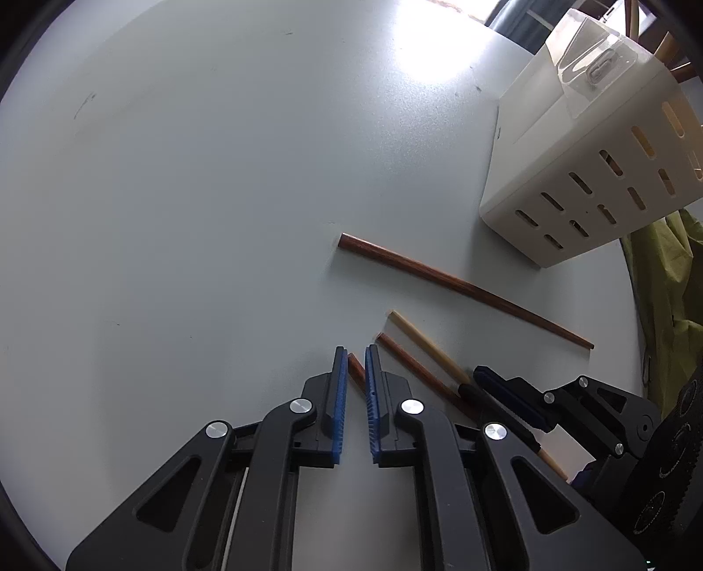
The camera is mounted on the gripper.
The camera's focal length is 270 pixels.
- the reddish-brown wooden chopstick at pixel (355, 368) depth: 6.0 in.
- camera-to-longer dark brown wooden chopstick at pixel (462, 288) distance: 7.0 in.
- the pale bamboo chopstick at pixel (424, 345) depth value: 6.4 in.
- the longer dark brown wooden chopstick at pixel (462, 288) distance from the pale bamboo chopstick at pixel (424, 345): 1.9 in.
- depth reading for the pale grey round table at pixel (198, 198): 6.1 in.
